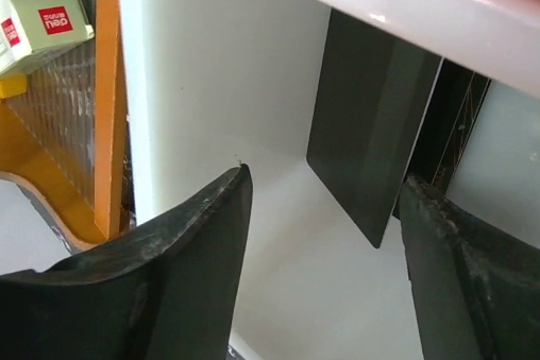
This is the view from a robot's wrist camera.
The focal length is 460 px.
**With pixel columns counted from the left edge, is the dark card at <371, 133>'s column minus the centre column negative or positive?**
Positive.

**Which side edge, right or left, would the dark card at <371, 133> leave the frame through if it took the shortest horizontal path out?**
Right.

